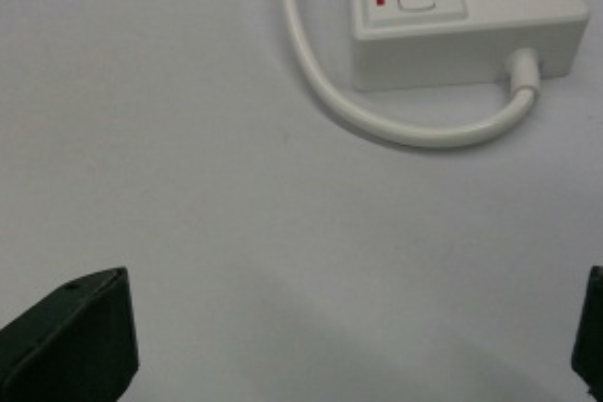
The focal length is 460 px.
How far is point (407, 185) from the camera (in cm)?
16.1
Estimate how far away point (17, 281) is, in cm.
15.6
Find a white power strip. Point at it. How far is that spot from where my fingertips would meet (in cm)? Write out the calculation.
Where the fingertips would meet: at (347, 277), depth ~ 11.2 cm
White power strip: at (428, 42), depth ~ 17.1 cm
Forward = object depth - fingertip depth = 17.1 - 11.2 = 5.9 cm
Right of the fingertips ~ 3.5 cm
Down from the fingertips ~ -8.5 cm
Distance = sqrt(forward**2 + right**2 + down**2) = sqrt(5.9**2 + 3.5**2 + (-8.5)**2) = 10.9 cm
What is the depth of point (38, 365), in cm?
6.3
